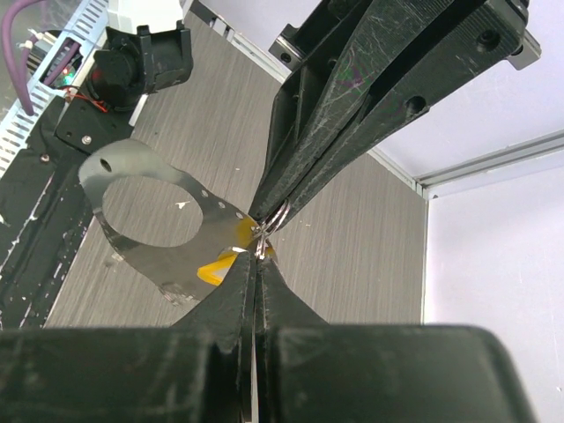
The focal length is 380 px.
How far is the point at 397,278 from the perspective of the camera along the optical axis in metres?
0.828

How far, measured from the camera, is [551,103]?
0.759 meters

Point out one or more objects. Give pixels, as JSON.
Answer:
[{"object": "keyring", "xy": [128, 163]}]

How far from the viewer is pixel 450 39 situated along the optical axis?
0.141m

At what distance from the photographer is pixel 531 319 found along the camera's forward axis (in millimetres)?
727

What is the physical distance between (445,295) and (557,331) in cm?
21.7

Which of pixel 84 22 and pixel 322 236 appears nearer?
pixel 84 22

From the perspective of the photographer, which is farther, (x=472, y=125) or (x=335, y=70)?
(x=472, y=125)

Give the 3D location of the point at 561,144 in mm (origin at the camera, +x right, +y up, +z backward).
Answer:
(579, 138, -813)

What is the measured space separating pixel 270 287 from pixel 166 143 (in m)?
0.478

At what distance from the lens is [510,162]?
88.5 cm

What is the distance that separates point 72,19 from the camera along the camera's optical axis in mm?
484

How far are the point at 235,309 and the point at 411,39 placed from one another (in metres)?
0.117

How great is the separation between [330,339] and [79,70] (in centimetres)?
54.9

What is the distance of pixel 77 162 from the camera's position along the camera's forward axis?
1.469ft

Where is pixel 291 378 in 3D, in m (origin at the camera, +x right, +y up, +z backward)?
(0.001, -0.016, -0.035)

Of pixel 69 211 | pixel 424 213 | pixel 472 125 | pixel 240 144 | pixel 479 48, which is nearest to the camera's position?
pixel 479 48

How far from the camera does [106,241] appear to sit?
451mm
